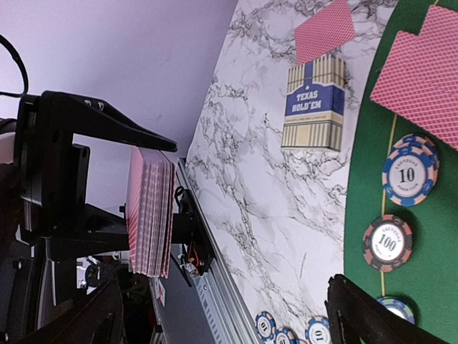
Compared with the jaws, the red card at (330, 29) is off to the right.
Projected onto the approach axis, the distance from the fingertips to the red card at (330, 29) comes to 202 mm.
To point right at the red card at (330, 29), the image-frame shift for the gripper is up.
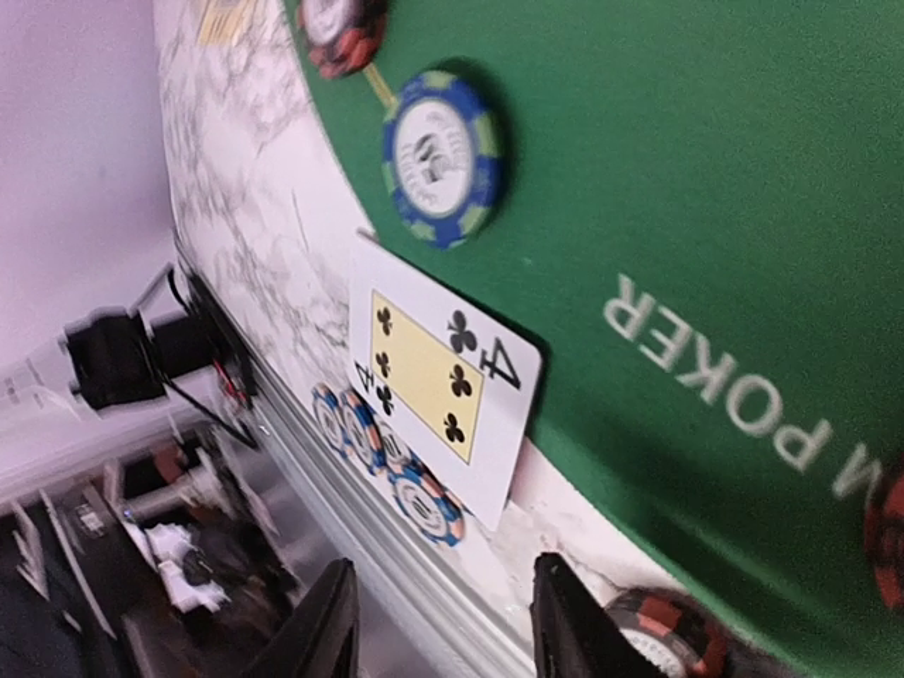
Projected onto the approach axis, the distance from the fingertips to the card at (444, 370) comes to 56 mm.
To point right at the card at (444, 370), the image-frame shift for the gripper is up.
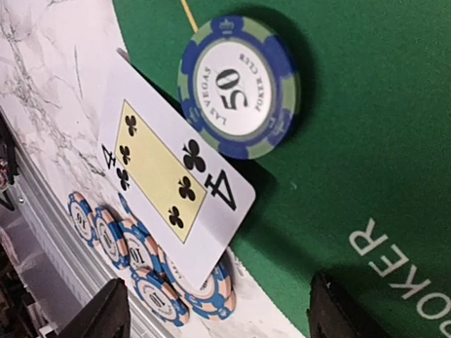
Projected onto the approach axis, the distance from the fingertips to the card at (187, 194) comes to 35 mm.
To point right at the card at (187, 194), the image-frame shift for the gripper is up.
